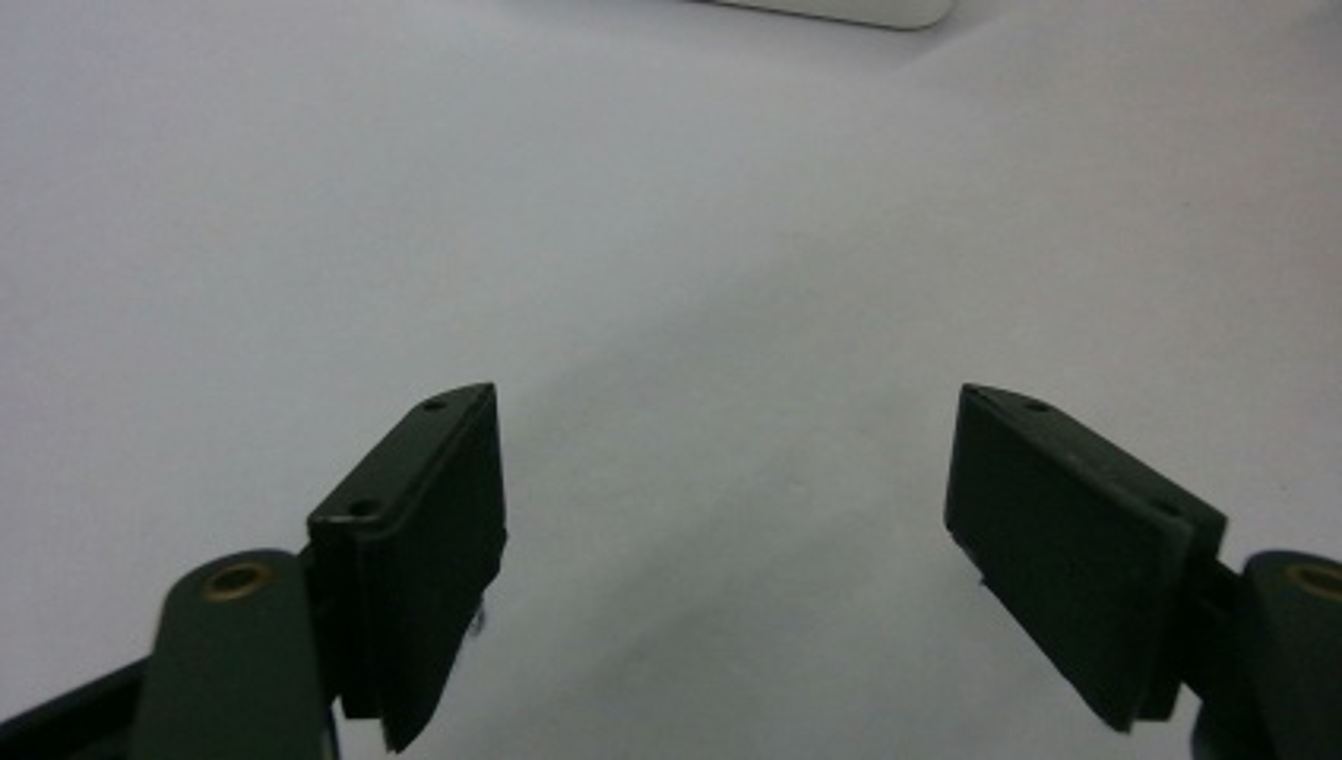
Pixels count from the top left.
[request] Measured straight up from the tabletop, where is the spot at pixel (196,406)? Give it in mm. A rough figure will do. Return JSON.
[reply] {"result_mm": 0}
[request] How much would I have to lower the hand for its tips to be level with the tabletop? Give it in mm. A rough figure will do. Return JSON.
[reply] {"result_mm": 30}
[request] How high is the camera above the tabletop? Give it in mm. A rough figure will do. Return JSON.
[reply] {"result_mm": 132}
